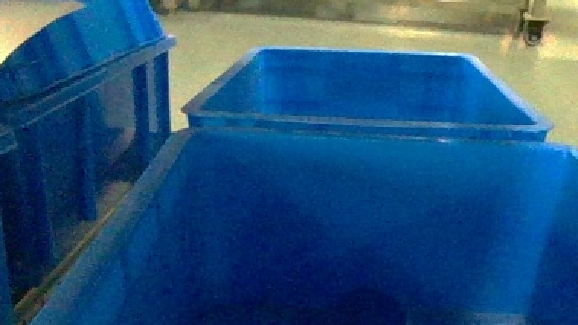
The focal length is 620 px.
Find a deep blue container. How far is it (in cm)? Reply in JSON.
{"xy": [273, 90], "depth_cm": 88.7}
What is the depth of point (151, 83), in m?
0.818
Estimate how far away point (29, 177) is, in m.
0.506
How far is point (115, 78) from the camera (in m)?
0.664
